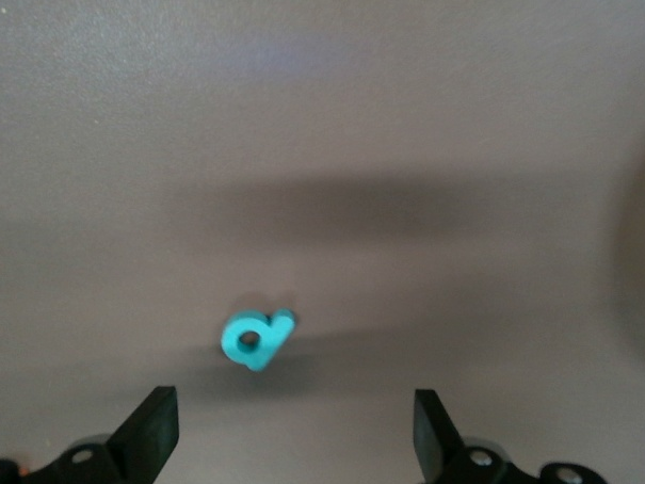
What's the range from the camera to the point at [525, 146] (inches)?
About 7.1 inches
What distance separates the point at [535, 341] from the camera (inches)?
About 8.2 inches
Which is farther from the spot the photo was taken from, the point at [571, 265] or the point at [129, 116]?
The point at [571, 265]
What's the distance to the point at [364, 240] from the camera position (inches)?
About 7.3 inches
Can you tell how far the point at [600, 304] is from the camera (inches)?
About 8.1 inches
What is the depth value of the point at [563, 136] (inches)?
About 7.1 inches
